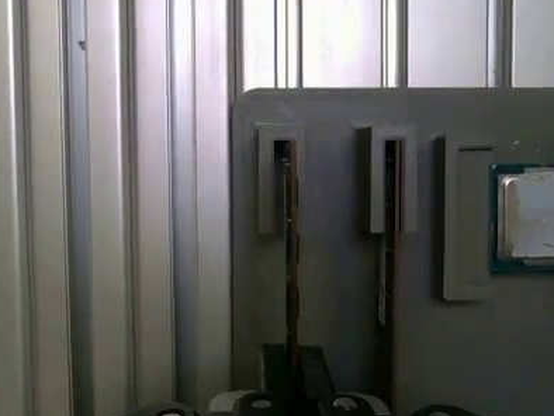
Q1. What's the z-distance of the ram @ (288, 256) from the camera?
Options: 12.6 in | 7.2 in
A1. 7.2 in

Q2. Estimate the distance from the camera to the table @ (13, 201).
Options: 12.7 in | 8.0 in
A2. 8.0 in

Q3. Is the square silver processor @ (544, 217) nearer than 3.5 in to the camera or not?
Options: No | Yes
A3. No

Q4. Camera distance of the grey holder plate @ (532, 382)?
Options: 8.3 in | 4.6 in | 27.2 in | 15.0 in
A4. 8.3 in

Q5. depth from camera for the spot at pixel (470, 402)
Options: 8.3 in | 2.9 in | 5.8 in | 4.1 in
A5. 8.3 in

Q6. What's the camera's distance to the spot at pixel (385, 269)?
Options: 4.6 in | 2.7 in | 7.6 in
A6. 7.6 in

Q7. What's the z-distance of the spot at pixel (144, 104) from the camera?
Options: 8.0 in | 5.3 in
A7. 8.0 in

Q8. So how far away from us is the spot at pixel (160, 267) in this picture?
Options: 4.1 in | 8.2 in | 16.2 in | 2.1 in
A8. 8.2 in

